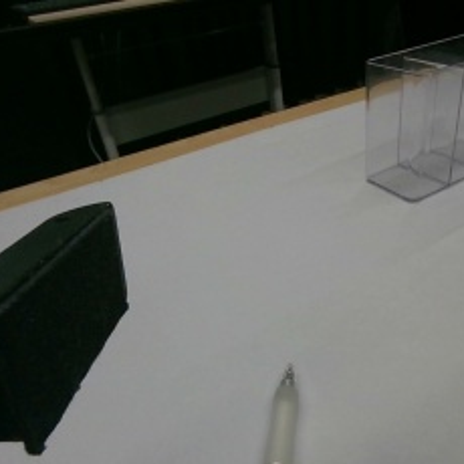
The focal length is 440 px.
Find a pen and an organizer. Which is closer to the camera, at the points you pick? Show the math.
Pen: pixel (285, 400), depth ~ 21.0 cm
Organizer: pixel (442, 85), depth ~ 31.4 cm
Compare the depths: 21.0 < 31.4
Answer: pen
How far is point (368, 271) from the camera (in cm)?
29.2
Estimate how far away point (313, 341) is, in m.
0.246
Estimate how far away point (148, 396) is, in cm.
22.6
